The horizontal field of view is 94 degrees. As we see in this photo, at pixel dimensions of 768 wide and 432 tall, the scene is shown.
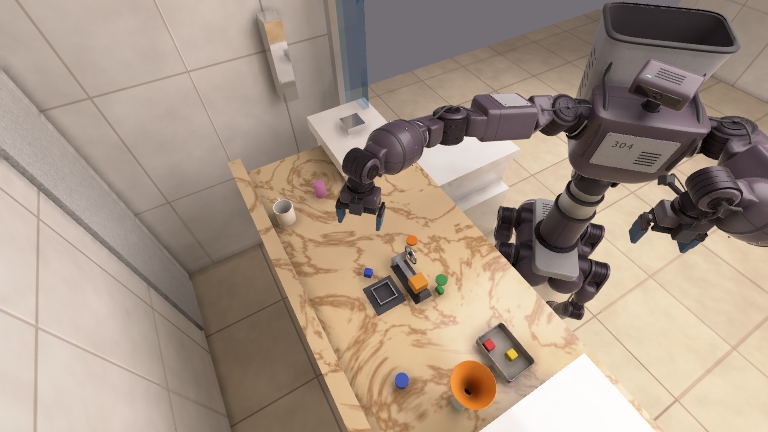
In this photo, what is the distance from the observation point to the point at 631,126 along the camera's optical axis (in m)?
1.026

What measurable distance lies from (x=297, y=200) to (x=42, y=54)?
934mm

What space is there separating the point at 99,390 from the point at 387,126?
3.208ft

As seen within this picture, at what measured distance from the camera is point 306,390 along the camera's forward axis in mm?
1809

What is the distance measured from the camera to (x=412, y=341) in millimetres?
1062

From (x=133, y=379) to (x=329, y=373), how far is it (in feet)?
2.070

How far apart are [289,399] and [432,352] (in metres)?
1.093

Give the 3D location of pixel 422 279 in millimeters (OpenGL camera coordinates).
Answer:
(119, -197, -1108)

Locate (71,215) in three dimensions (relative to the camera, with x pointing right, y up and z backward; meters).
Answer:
(-0.997, 0.002, -1.140)

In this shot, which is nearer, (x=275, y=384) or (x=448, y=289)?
(x=448, y=289)

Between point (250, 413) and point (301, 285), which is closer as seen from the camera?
point (301, 285)

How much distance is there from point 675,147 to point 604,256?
143.1 cm

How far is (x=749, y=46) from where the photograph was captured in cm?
321.3

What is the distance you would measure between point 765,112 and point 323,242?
4204 millimetres

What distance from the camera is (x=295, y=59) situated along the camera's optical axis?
5.288ft

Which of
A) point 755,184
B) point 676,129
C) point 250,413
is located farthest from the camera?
point 250,413

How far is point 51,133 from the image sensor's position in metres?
1.229

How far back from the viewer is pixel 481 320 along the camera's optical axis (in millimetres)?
1100

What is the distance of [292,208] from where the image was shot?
1.287m

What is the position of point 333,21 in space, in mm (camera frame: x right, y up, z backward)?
(-206, 793, -1457)

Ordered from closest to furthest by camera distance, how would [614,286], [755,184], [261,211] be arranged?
[755,184] → [261,211] → [614,286]

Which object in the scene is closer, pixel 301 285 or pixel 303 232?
pixel 301 285

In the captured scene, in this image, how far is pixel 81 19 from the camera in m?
1.155
